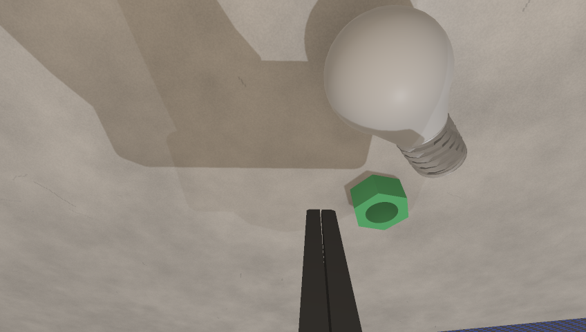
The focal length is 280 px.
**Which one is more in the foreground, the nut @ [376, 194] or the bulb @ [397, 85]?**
The bulb.

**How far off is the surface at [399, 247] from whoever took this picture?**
234 mm.

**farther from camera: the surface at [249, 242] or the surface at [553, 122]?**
The surface at [249, 242].

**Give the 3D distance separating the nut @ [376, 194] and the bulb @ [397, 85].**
89 mm.

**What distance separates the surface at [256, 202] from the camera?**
198 mm.

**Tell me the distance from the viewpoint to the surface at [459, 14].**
121 mm.

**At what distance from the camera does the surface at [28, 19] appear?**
123 mm.

